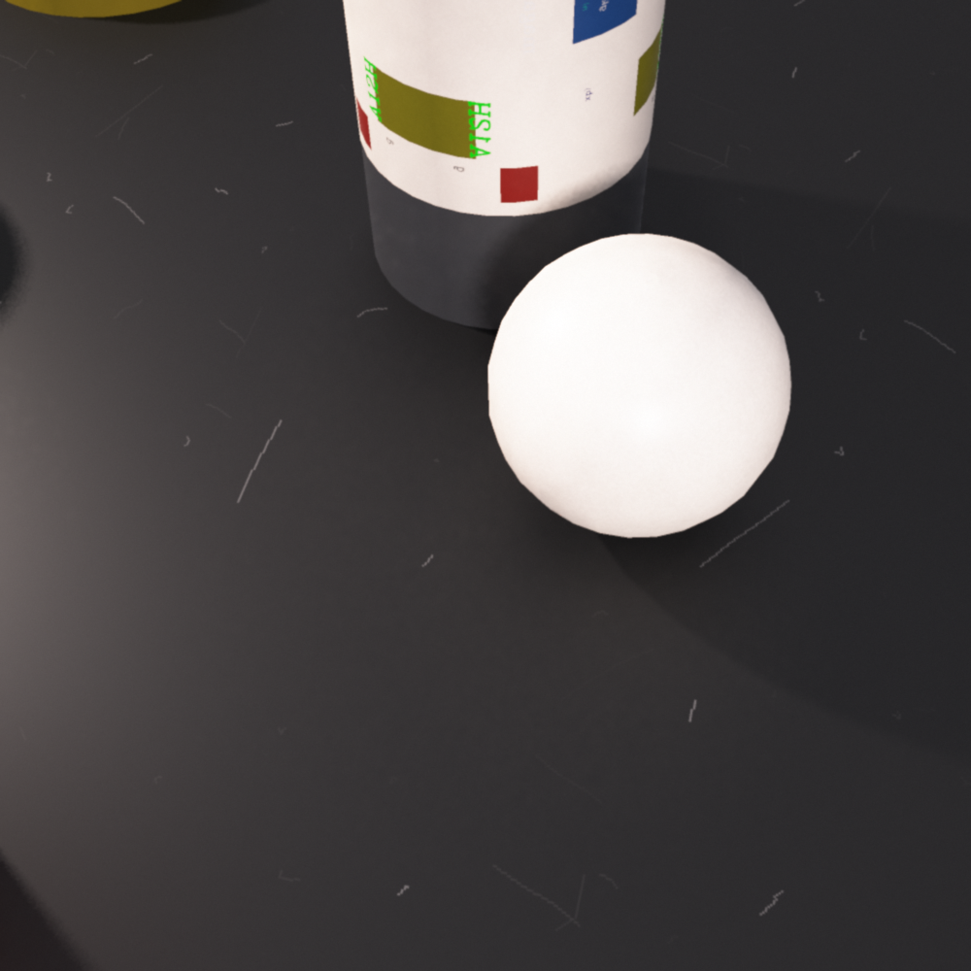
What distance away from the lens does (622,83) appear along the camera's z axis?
285 mm

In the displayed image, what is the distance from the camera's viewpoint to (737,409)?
0.250 metres

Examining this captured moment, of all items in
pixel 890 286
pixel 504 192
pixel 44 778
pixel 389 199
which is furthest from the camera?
pixel 890 286

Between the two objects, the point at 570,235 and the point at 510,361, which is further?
the point at 570,235

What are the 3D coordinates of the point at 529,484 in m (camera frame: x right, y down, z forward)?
(0.010, 0.000, 0.272)

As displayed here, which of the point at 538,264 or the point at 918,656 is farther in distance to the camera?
the point at 538,264

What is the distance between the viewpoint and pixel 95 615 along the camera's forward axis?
0.936 ft

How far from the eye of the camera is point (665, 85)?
0.396 metres

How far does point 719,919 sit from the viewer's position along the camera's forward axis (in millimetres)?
242

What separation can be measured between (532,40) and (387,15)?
0.032 m

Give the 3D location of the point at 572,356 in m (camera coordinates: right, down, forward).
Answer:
(0.017, -0.026, 0.250)

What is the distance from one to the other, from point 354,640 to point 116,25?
254mm

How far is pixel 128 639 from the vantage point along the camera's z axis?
0.281m

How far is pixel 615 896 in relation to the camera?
0.245 meters

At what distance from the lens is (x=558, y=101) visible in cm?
27.8

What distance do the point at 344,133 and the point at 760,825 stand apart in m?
0.242

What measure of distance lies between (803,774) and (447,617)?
8.4 centimetres
